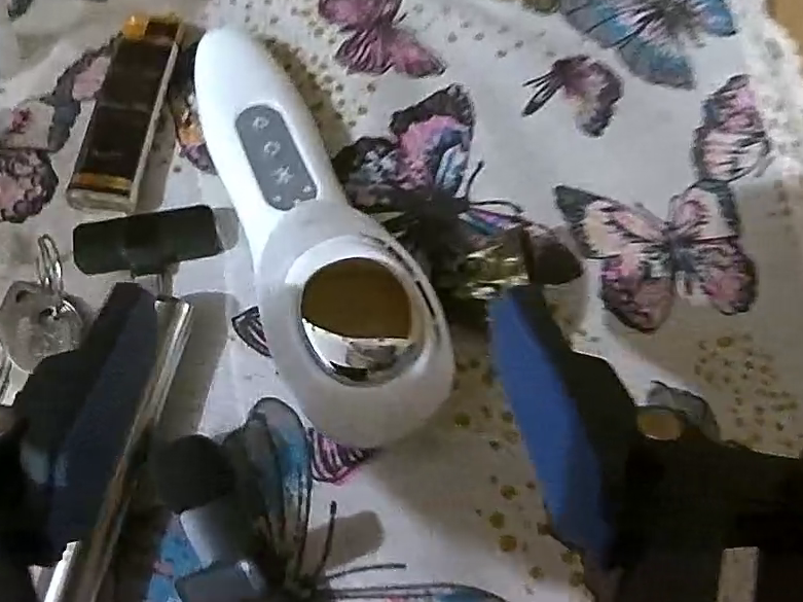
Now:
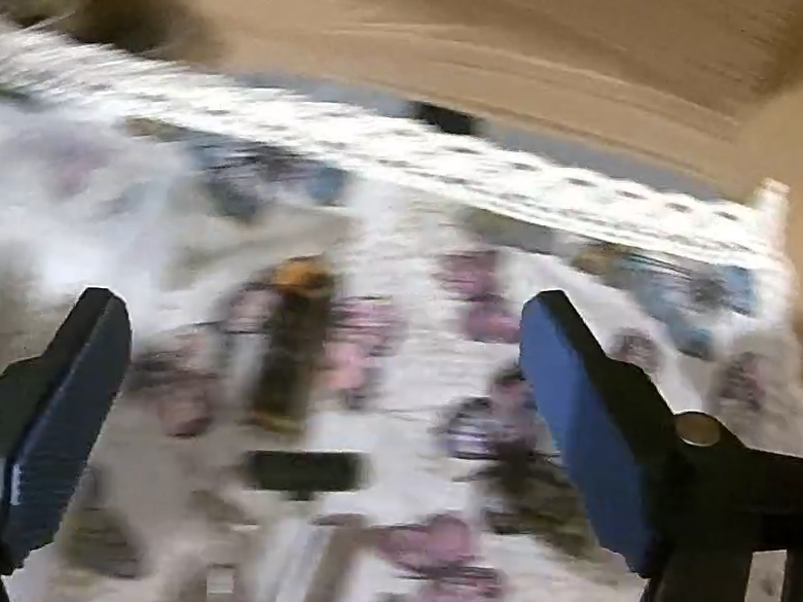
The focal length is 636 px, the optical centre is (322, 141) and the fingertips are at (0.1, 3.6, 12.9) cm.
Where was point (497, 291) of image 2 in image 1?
[389, 22]
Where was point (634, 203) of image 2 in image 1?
out of view
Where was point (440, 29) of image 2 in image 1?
out of view
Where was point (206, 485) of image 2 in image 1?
[36, 272]
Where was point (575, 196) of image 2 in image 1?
out of view
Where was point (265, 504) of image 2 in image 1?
[104, 285]
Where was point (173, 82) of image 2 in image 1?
out of view
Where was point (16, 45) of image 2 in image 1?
out of view
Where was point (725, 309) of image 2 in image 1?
[692, 30]
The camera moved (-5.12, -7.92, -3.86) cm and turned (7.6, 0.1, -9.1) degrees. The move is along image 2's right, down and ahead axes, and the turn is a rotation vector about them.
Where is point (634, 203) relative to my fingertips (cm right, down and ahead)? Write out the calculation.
In image 1: out of view, so can't triangulate
Estimated depth ~ 31.2 cm
Right of the camera ~ 16.9 cm
Down from the camera ~ 3.3 cm
Offset = (right, down, depth) - fingertips = (16.9, 3.3, 31.2) - (0.1, 3.6, 12.9) = (16.8, -0.3, 18.3) cm
Between the fingers? no
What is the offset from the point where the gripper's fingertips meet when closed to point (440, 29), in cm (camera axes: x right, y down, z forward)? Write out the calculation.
In image 1: out of view, so can't triangulate
Estimated depth ~ 36.8 cm
Right of the camera ~ 7.0 cm
Down from the camera ~ -6.7 cm
Offset = (right, down, depth) - fingertips = (7.0, -6.7, 36.8) - (0.1, 3.6, 12.9) = (6.9, -10.3, 23.9) cm
Between the fingers? no
